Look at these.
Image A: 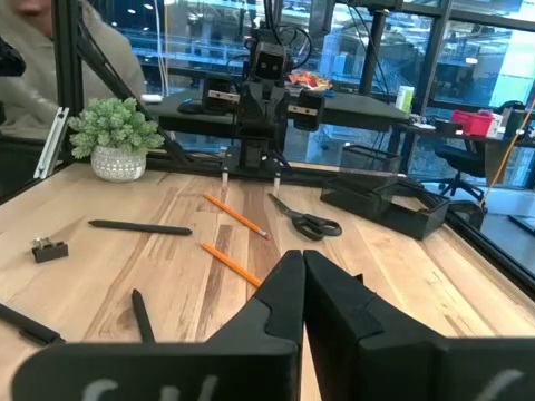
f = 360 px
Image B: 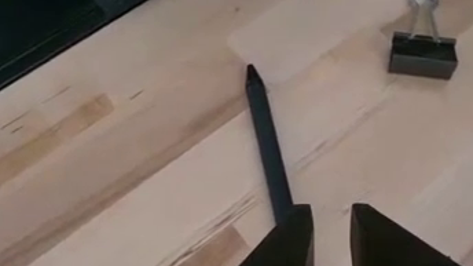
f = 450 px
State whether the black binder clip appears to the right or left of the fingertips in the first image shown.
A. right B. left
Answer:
B
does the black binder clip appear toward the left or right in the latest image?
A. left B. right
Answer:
B
